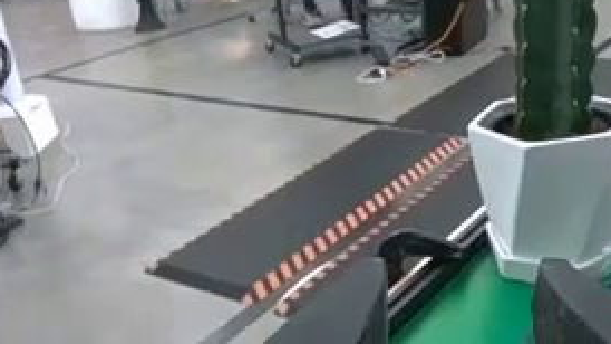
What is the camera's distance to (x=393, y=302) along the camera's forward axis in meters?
0.63

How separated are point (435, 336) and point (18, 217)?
3.16 m

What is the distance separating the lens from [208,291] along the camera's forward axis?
102.18 inches

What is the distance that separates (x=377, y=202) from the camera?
306.4cm

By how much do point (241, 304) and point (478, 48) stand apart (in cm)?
341.2

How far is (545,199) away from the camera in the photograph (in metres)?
0.61

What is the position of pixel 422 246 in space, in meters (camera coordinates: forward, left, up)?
(0.694, -0.115, -0.072)

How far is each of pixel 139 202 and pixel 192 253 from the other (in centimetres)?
69.1

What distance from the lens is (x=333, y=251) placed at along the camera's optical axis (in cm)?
271.3

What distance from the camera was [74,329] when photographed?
2499mm

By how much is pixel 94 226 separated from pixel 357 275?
3.32m

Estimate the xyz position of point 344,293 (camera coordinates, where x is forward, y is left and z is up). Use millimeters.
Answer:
(92, -5, -15)

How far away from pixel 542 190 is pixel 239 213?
261.5cm

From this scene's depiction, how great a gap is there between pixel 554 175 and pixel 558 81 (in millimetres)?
83

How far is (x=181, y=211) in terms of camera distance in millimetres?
3293

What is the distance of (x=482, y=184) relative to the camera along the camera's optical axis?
66.9 cm

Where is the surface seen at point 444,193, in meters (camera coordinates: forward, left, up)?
(3.052, -0.602, -0.091)

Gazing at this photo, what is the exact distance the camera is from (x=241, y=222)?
3.08 metres
